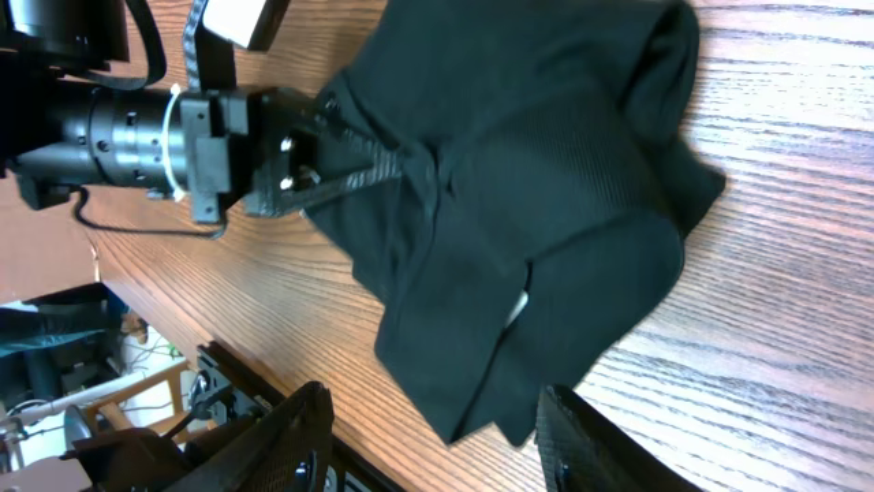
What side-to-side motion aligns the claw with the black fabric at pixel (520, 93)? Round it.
0.04 m right
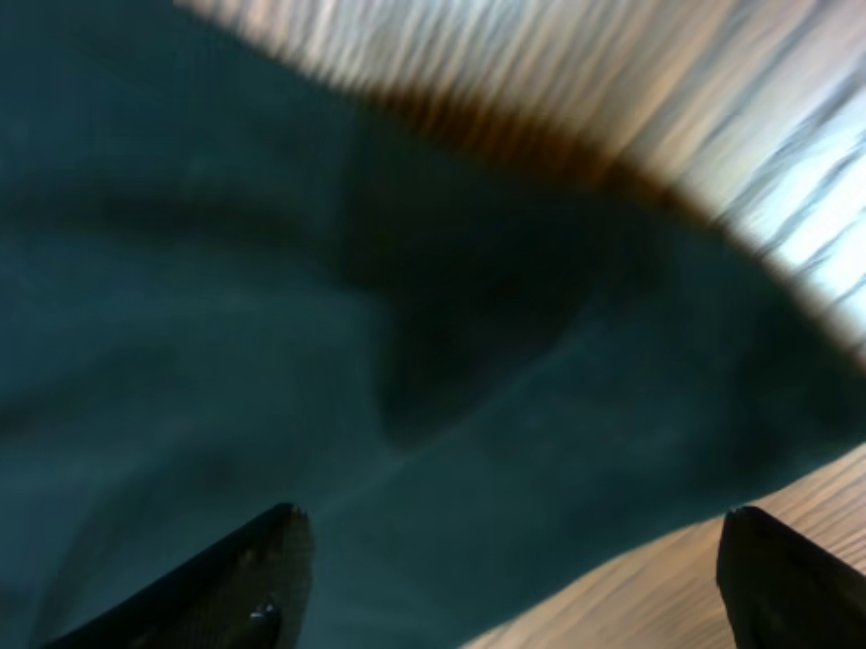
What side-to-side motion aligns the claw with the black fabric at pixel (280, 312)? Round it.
0.05 m left
